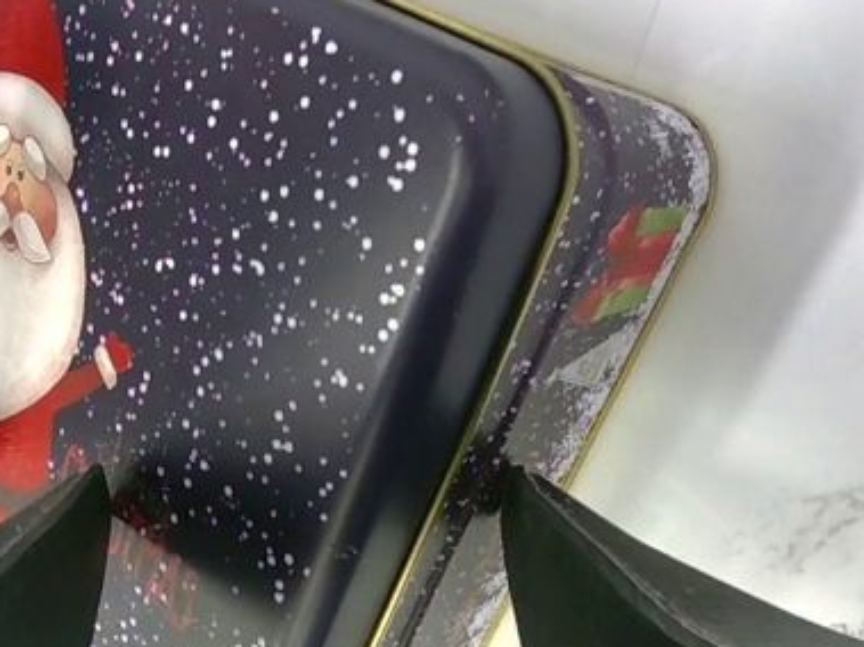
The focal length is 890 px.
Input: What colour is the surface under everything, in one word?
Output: White
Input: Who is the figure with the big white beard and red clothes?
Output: Santa Claus
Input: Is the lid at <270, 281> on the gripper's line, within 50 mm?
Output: yes
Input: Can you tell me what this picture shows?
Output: A dark Christmas tin decorated with Santa and white snow dots sits on a pale marbled surface, with the black fingers of a gripper reaching in from the bottom.
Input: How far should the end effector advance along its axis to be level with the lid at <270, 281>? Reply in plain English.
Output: 11 mm forward.
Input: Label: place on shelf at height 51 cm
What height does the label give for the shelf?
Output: 51 cm
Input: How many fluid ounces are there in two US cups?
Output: 16 fluid ounces
